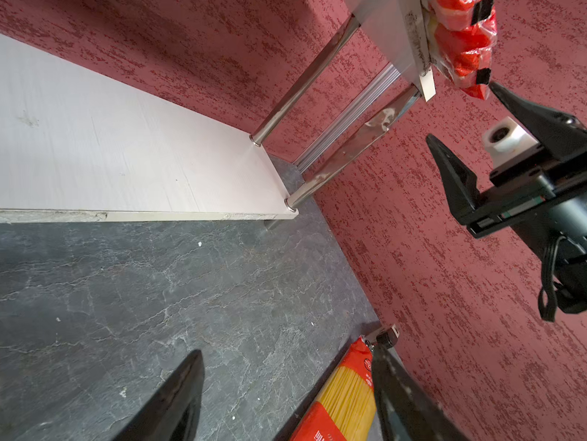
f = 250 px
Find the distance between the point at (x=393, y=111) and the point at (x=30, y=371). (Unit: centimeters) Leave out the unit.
47.3
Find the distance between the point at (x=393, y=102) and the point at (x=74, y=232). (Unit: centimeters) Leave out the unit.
43.2
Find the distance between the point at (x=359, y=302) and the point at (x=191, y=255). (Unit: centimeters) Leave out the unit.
42.8
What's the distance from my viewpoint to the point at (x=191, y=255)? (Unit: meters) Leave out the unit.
0.335
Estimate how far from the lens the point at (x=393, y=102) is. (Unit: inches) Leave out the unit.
14.7
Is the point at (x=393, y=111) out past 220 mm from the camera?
yep
